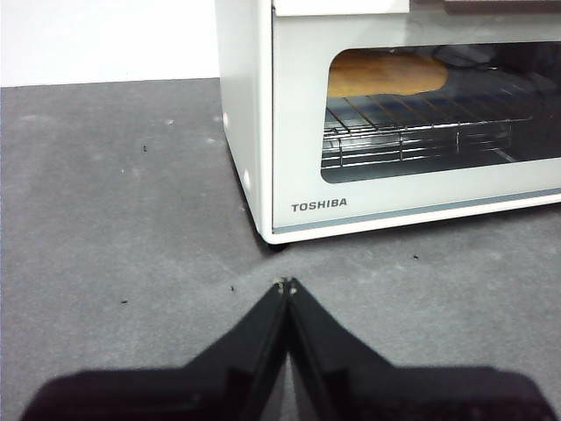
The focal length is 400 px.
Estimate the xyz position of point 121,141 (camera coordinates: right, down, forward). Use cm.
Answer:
(-19.5, -8.2, 47.1)

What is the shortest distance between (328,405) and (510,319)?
0.812ft

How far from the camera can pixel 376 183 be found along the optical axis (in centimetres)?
28.1

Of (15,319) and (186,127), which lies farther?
(186,127)

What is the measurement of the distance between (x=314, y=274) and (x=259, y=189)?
0.081 metres

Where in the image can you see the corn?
[386,74]

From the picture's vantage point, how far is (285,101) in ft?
0.744

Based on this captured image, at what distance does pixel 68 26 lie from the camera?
1.950ft

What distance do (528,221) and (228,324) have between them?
0.281 m

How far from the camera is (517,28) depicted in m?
0.234

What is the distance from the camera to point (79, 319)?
0.843 feet

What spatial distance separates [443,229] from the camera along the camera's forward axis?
34.7cm

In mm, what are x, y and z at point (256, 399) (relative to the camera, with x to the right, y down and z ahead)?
(-6, 36, 76)

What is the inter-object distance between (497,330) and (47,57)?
68.9 cm

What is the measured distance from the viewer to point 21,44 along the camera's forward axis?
594 millimetres

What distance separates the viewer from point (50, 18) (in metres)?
0.584

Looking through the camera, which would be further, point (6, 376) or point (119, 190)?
point (119, 190)

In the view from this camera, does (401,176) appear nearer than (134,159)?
Yes
